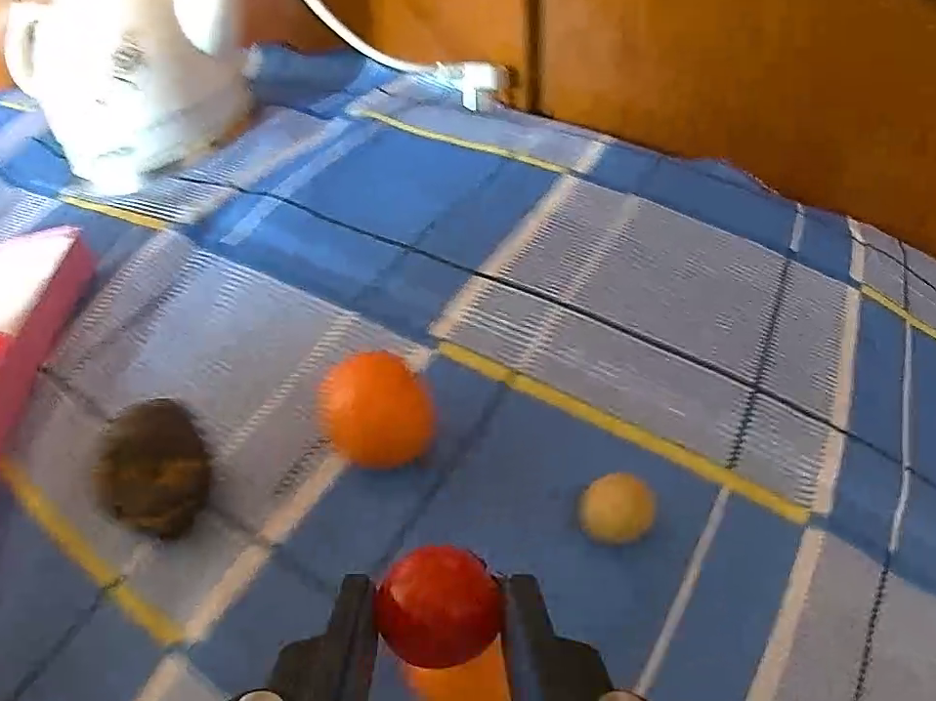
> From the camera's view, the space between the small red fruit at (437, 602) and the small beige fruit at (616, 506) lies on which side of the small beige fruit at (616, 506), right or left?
Left.
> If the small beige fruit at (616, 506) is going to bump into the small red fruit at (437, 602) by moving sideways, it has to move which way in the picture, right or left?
Left.
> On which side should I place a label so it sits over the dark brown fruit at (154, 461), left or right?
Left.
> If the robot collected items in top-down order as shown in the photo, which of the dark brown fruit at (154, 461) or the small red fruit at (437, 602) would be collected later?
The small red fruit.
